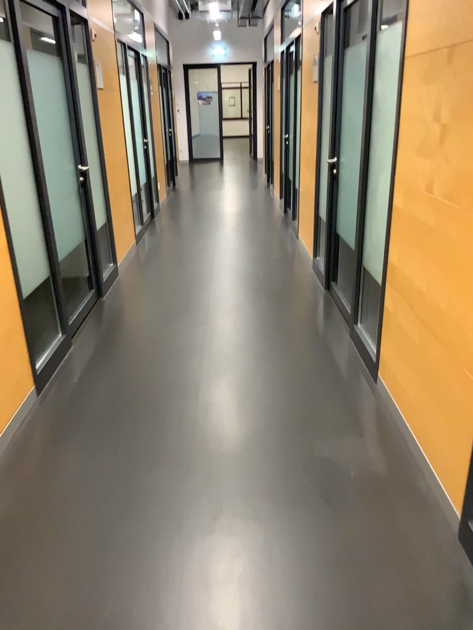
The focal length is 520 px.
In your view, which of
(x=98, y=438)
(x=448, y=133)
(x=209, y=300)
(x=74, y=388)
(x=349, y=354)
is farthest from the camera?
(x=209, y=300)

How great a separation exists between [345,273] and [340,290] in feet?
0.77

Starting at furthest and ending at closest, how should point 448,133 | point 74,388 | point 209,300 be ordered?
point 209,300 → point 74,388 → point 448,133

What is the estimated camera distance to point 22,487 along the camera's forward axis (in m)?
2.12

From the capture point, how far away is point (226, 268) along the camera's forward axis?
15.8 feet

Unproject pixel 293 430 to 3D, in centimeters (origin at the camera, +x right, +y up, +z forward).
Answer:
(27, -57, 242)

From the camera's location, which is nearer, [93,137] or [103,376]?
[103,376]

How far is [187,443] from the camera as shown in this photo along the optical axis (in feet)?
7.73

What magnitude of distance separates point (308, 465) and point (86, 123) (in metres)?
3.23

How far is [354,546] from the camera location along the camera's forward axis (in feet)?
5.85

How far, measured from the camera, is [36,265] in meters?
2.68

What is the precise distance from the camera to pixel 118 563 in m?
1.74

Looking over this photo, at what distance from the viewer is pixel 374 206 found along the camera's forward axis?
2.74m

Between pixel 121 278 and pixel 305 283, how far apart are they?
1.62m

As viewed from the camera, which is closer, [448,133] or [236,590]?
[236,590]

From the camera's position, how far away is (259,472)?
214cm

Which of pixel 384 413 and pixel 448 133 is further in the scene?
pixel 384 413

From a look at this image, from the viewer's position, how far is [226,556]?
1753 mm

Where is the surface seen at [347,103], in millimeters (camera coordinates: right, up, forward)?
(668, 1224, 3131)

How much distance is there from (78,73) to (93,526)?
3463 millimetres

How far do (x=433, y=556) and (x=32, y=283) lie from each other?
2129mm

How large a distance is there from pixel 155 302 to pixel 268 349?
3.96 ft

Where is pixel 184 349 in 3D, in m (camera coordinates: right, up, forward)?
(-0.32, -0.26, 3.28)
